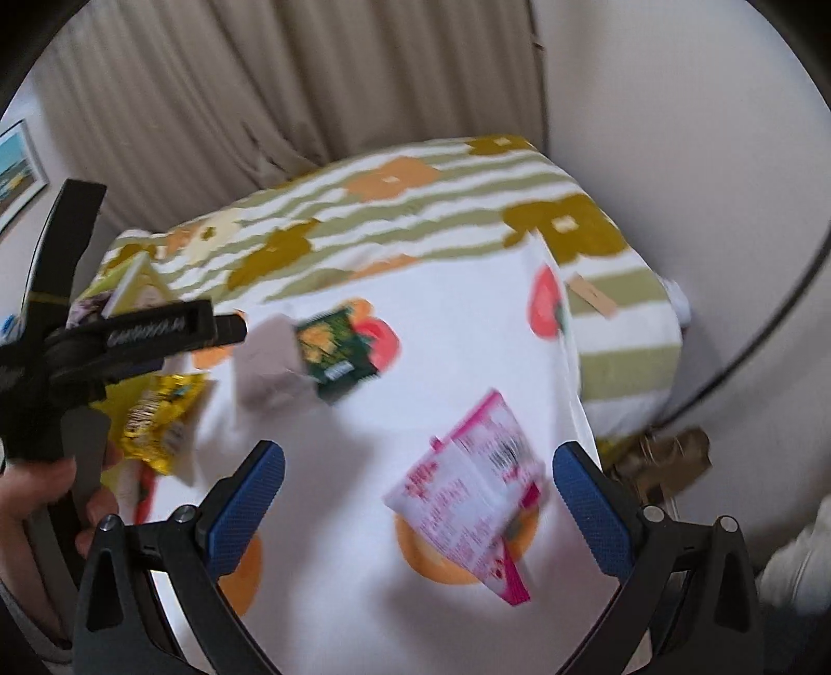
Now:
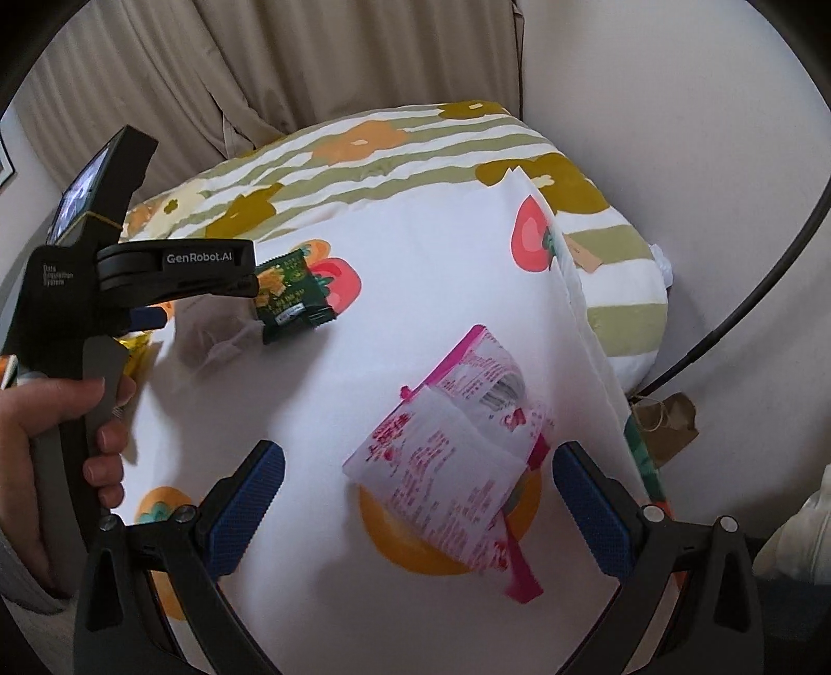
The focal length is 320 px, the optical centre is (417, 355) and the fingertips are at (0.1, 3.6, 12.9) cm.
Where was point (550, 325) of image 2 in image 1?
[553, 391]
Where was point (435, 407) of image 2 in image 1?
[456, 459]
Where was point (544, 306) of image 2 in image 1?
[550, 372]
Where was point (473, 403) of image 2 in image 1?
[484, 459]
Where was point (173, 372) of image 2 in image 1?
[233, 413]
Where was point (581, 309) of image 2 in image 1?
[575, 382]
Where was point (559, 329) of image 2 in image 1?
[558, 398]
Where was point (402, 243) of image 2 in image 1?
[435, 309]
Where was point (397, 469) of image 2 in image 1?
[427, 503]
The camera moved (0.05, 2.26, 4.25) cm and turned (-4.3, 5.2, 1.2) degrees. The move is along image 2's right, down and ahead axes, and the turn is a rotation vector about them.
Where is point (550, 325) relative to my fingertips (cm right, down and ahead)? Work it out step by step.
Match in image 1: (553, 391)
Lens distortion: too large to triangulate
Depth ≈ 15.9 cm
Right of the camera ≈ 7.1 cm
Down from the camera ≈ -1.6 cm
Offset = (right, down, depth) - fingertips = (7.1, -1.6, 15.9) - (0.1, 3.6, 12.9) = (7.0, -5.2, 3.0) cm
Would closing now pinch that exact spot? no
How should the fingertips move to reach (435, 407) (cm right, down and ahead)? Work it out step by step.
Match in image 1: (456, 459)
Lens distortion: too large to triangulate
Depth ≈ 12.3 cm
Right of the camera = (x - centre x) · depth / focal length = (435 - 417) · 12.3 / 320 = 0.7 cm
Down from the camera = (y - centre y) · depth / focal length = (407 - 355) · 12.3 / 320 = 2.0 cm
Offset = (right, down, depth) - fingertips = (0.7, 2.0, 12.3) - (0.1, 3.6, 12.9) = (0.6, -1.6, -0.6) cm
Would closing now pinch that exact spot? maybe
